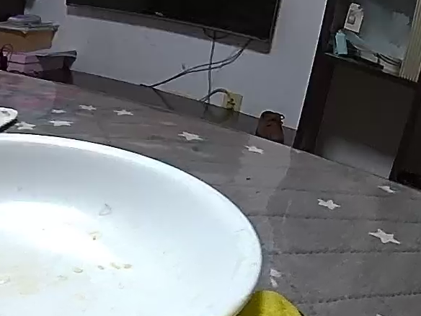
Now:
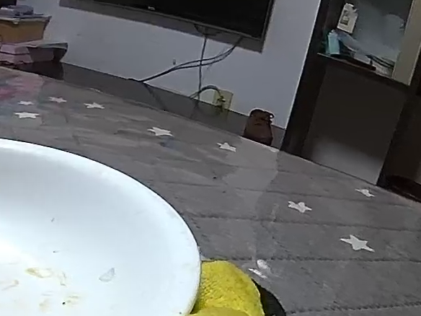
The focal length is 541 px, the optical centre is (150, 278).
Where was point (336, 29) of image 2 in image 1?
[343, 29]
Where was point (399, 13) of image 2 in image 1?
[404, 11]
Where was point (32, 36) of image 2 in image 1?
[41, 45]
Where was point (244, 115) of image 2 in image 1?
[254, 116]
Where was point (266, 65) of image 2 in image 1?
[274, 67]
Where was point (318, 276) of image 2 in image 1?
[354, 267]
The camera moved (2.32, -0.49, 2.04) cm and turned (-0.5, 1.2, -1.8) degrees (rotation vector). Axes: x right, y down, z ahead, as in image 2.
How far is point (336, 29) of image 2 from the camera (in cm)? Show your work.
Same point in image 1: (343, 29)
Lens distortion: too large to triangulate
Depth ≈ 164.3 cm
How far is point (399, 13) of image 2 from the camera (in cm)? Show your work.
Same point in image 1: (404, 11)
Lens distortion: too large to triangulate
Depth ≈ 158.8 cm
